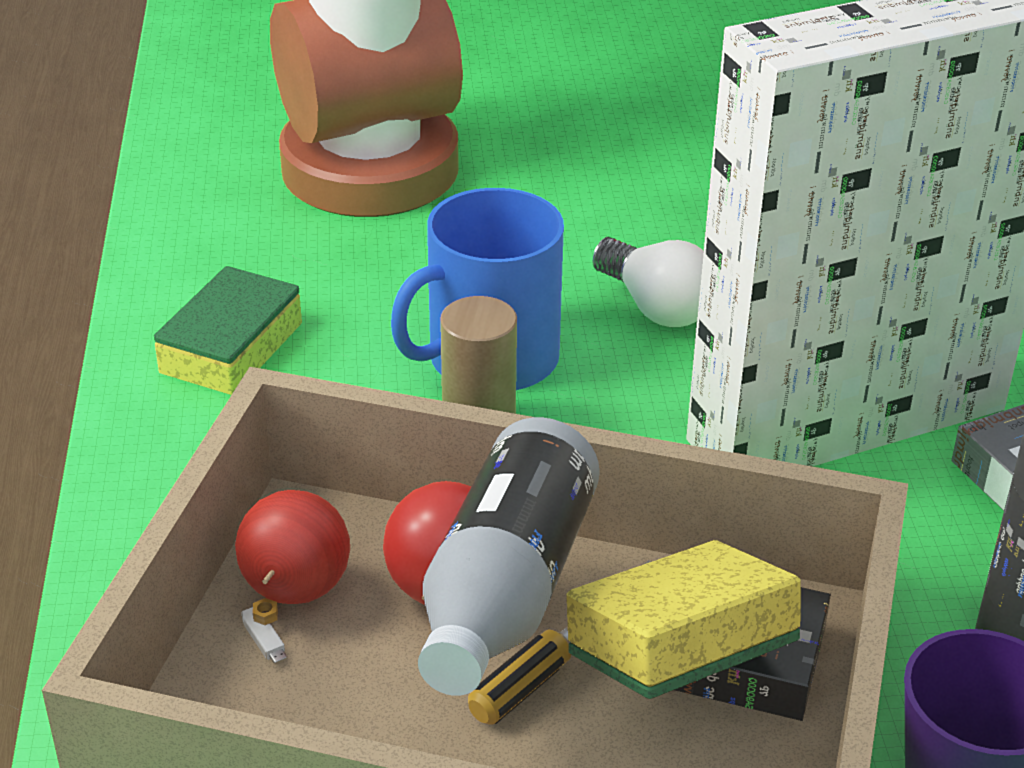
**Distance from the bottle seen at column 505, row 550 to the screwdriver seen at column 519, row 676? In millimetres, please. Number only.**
103

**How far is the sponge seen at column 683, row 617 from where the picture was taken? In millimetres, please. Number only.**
829

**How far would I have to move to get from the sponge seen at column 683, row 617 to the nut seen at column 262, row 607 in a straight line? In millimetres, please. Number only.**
246

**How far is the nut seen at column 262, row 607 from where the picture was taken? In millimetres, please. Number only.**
944

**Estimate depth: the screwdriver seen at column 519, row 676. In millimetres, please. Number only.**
893

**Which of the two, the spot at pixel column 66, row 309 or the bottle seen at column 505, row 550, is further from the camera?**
spot at pixel column 66, row 309

